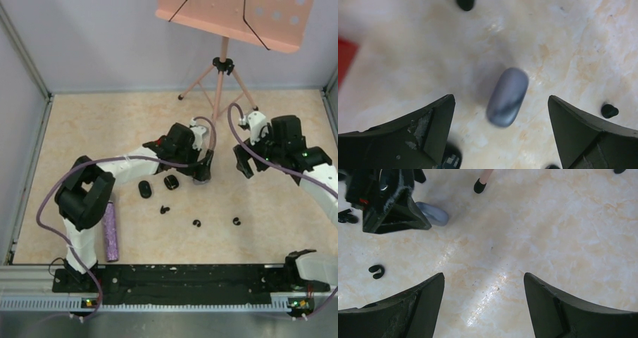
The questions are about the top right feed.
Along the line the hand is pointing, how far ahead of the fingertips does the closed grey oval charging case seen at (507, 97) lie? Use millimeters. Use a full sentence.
Along the tool axis, the closed grey oval charging case seen at (507, 97) sits beyond the tool tip by 6 mm.

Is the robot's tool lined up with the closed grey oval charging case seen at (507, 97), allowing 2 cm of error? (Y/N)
Y

